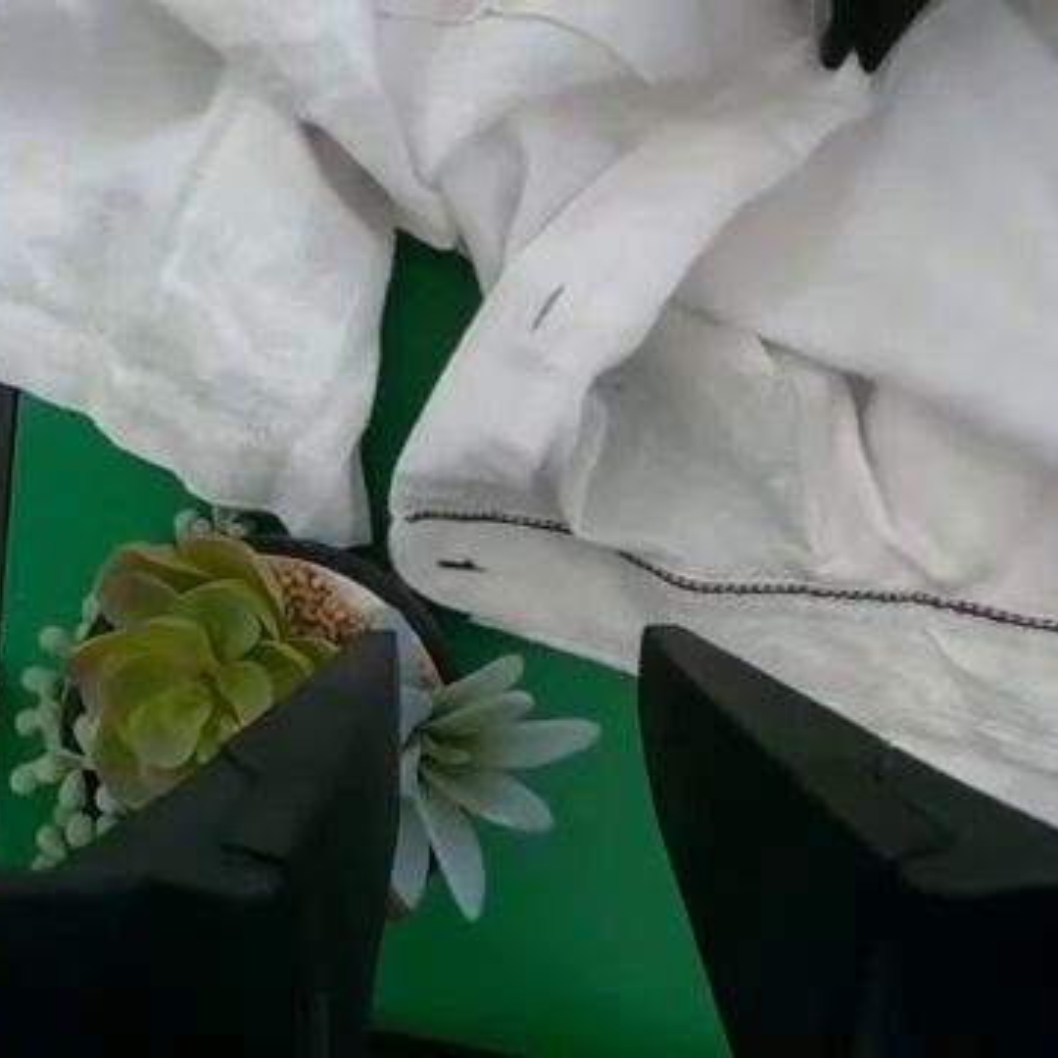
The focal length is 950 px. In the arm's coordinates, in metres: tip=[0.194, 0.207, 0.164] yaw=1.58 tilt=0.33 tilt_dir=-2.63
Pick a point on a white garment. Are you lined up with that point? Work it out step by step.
White garment: at (906, 386)
Where the gripper would land: (559, 559)
Offset right in the image ≈ 0.084 m
Offset up in the image ≈ 0.045 m
Image right, in the arm's axes = (cos(yaw), sin(yaw)) = (cos(1.58), sin(1.58)) = (-0.009, 1.000)
Image up, in the arm's axes = (-sin(yaw), cos(yaw)) = (-1.000, -0.009)
Move = offset right · image right + offset up · image up = 0.084 · (-0.009, 1.000) + 0.045 · (-1.000, -0.009) = (-0.046, 0.084) m
New position = tip + move = (0.194, 0.207) + (-0.046, 0.084) = (0.148, 0.291) m
Length of the move = √((-0.046)² + 0.084²) = 0.096 m
Lined up (within 0.02 m)? 0.096 ≥ 0.02, so no
